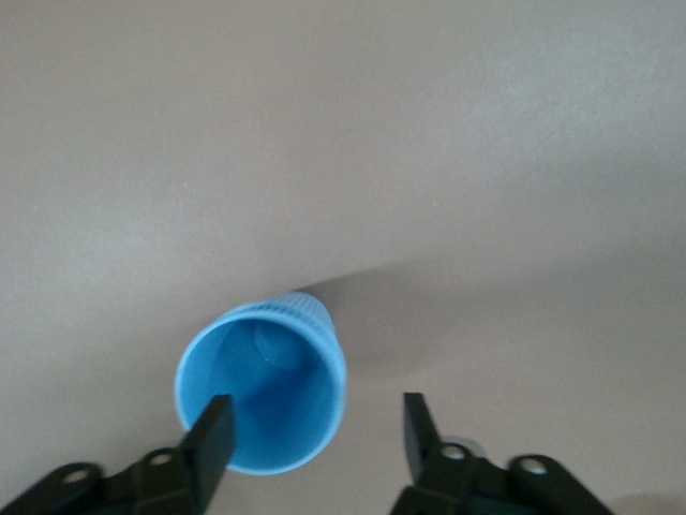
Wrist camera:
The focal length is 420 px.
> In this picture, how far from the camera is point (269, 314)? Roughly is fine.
21 cm
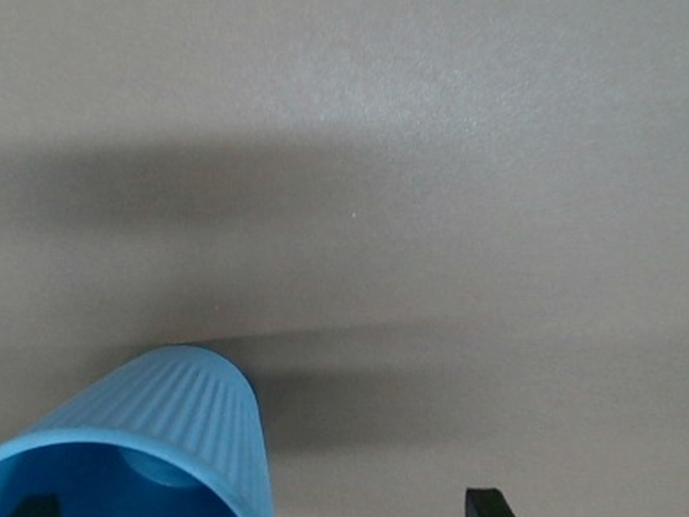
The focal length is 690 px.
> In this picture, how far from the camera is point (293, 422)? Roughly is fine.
25 cm
